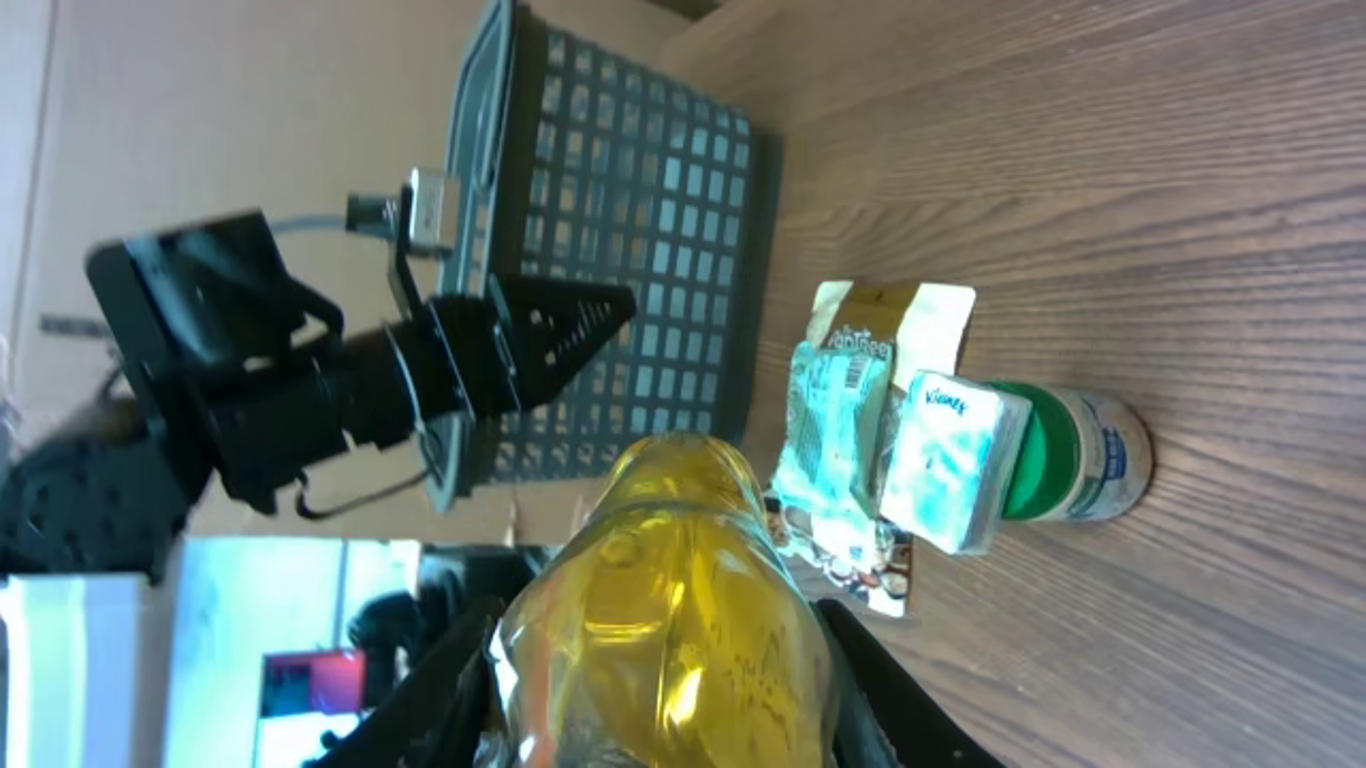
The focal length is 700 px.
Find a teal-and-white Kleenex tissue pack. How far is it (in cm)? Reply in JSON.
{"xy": [965, 419], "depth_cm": 30.7}
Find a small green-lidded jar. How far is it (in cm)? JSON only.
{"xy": [1083, 466], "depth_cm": 31.0}
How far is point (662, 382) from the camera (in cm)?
61.4
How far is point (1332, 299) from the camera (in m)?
0.28
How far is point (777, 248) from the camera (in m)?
0.66
